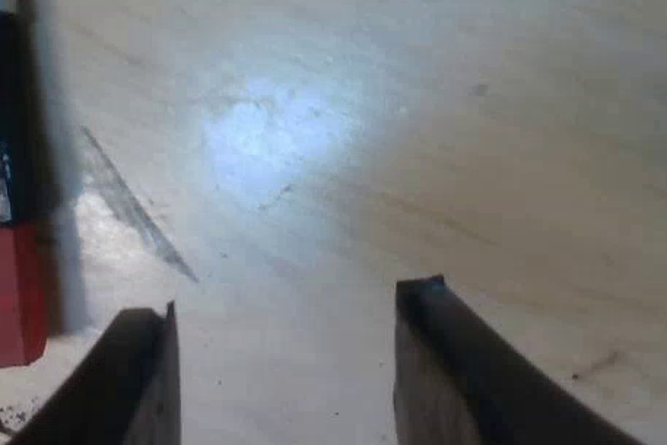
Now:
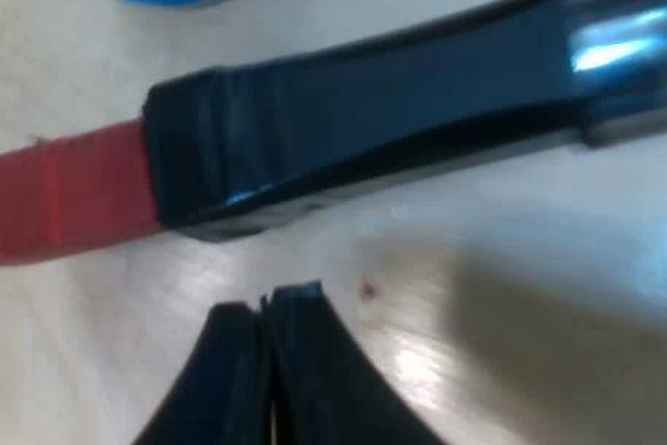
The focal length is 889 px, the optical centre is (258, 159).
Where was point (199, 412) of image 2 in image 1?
on the gripper
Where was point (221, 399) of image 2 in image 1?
on the gripper
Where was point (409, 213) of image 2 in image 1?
out of view
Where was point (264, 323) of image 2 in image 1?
on the gripper
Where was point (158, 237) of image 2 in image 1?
out of view
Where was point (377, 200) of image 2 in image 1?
out of view
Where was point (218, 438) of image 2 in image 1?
on the gripper
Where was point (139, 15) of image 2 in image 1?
out of view
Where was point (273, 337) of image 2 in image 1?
on the gripper
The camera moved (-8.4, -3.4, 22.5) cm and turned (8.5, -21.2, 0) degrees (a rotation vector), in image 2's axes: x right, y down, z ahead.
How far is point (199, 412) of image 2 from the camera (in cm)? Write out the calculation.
Same point in image 1: it moves with the camera, so can't triangulate
Depth ≈ 8.4 cm
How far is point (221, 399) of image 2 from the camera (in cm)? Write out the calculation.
Same point in image 1: it moves with the camera, so can't triangulate
Depth ≈ 8.7 cm
